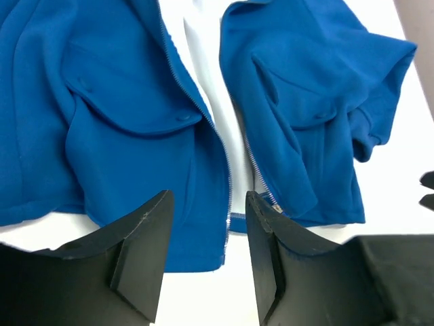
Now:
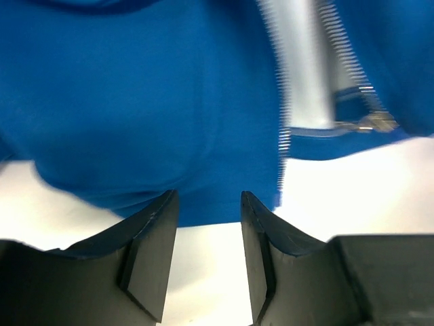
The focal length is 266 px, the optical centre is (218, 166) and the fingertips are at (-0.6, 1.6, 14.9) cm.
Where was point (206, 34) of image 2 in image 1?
[195, 156]
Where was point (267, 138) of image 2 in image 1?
[220, 217]
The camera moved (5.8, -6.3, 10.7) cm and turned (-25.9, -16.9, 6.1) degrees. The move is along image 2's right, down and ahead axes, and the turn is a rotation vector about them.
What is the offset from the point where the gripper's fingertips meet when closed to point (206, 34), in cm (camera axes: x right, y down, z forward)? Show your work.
Match in image 1: (195, 156)
Lens distortion: small
Without the rotation = (195, 156) rotated by (25.9, 16.9, -6.1) degrees = (270, 20)
Parallax in x = 270 − 206 = 64 px
Pixels from centre = 270 − 218 = 52 px
Depth = (focal length × move right − pixels from centre × move ahead) ÷ parallax = (266 × 5.8 − 52 × 10.7) ÷ 64 = (1542.8 − 556.4) ÷ 64 = 986.4 ÷ 64 = 15.4 cm
Right of the camera = (x − centre x) × depth ÷ focal length = (206 − 218) × 15.4 ÷ 266 = -0.7 cm
Down from the camera = (y − centre y) × depth ÷ focal length = (34 − 166) × 15.4 ÷ 266 = -7.6 cm
Offset = (right, down, depth) − fingertips = (-0.7, -7.6, 15.4) − (-0.6, 1.6, 14.9) = (-0.1, -9.2, 0.5) cm
Between the fingers? no
